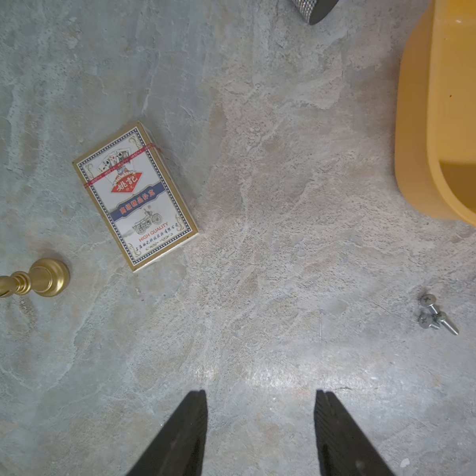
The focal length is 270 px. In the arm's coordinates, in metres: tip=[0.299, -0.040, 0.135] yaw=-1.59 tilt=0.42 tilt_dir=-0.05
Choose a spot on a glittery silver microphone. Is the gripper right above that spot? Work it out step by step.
Glittery silver microphone: pixel (316, 15)
Spot straight below the gripper: (262, 304)
Error right in the picture ≈ 0.039 m
Error up in the picture ≈ 0.199 m
Picture right, in the arm's axes = (cos(yaw), sin(yaw)) = (cos(-1.59), sin(-1.59)) = (-0.019, -1.000)
Picture up, in the arm's axes = (-sin(yaw), cos(yaw)) = (1.000, -0.019)
Move = error right × picture right + error up × picture up = 0.039 × (-0.019, -1.000) + 0.199 × (1.000, -0.019) = (0.198, -0.043) m
Goal = tip + move = (0.299, -0.040) + (0.198, -0.043) = (0.497, -0.083) m
Length of the move = √(0.198² + (-0.043)²) = 0.203 m
Lined up (within 0.02 m)? 0.203 ≥ 0.02, so no
